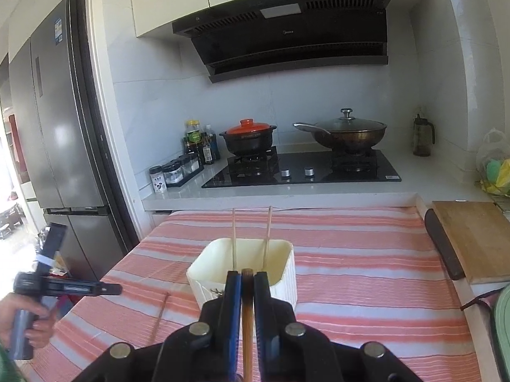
Query: Can I get the width of the red-lidded pot at (246, 139)? Measure in inches.
Result: Close to 8.0 inches.
Query: Which of the two, the red-lidded pot at (246, 139) or the wok at (350, 135), is further from the camera?
Result: The red-lidded pot, I'd say.
Query: If you stretched a string from the fridge at (65, 171) straight to the red-lidded pot at (246, 139), how long would it be? Measure in inches.
Result: 36.0 inches
Query: Estimate how far from the lens the fridge at (65, 171) is. Measure in inches.
Result: The camera is 41.4 inches from the fridge at (65, 171).
